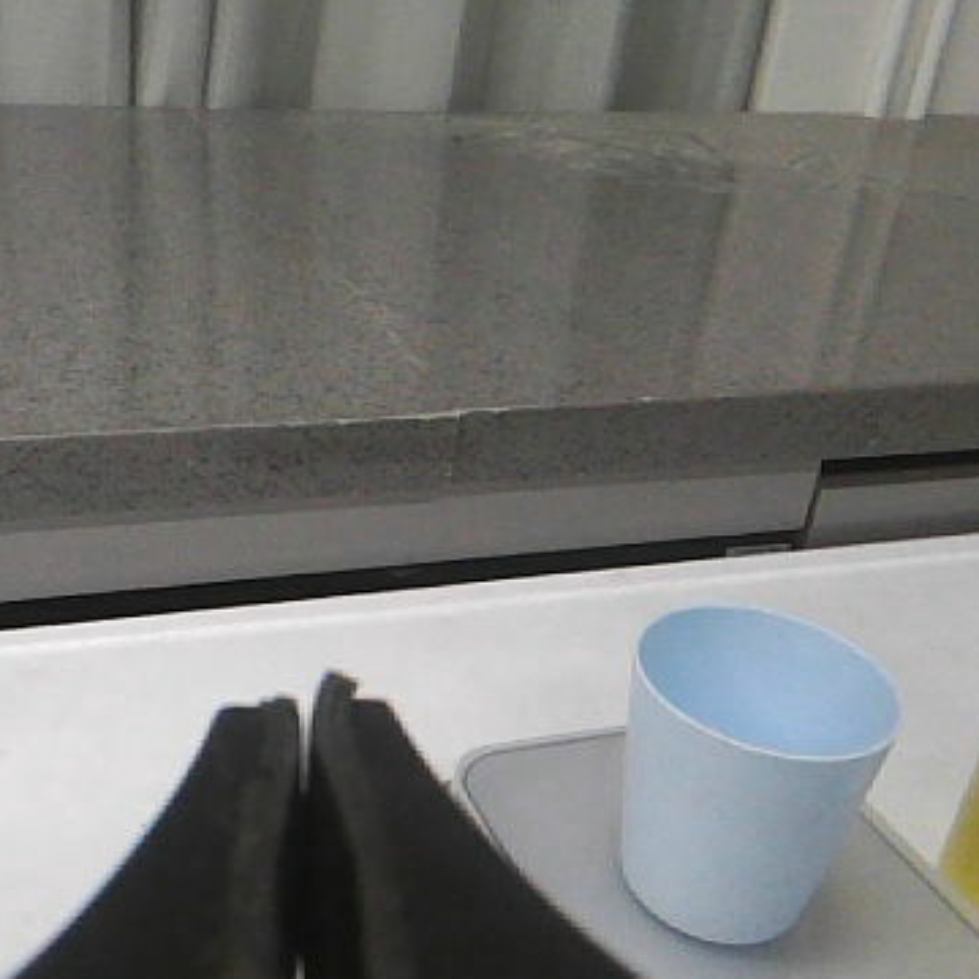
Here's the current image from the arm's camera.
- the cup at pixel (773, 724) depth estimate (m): 0.41
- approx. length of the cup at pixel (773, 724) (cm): 10
